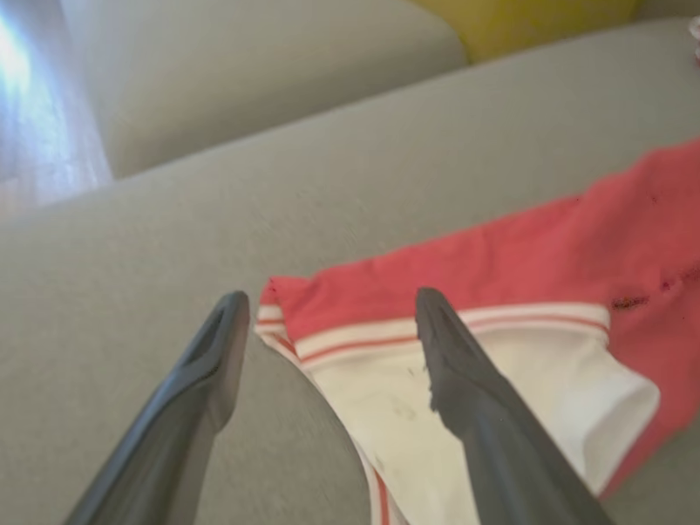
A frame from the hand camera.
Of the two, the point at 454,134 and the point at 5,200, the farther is the point at 5,200.
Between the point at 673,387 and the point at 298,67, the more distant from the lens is the point at 298,67.
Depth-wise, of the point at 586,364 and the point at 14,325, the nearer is the point at 586,364.
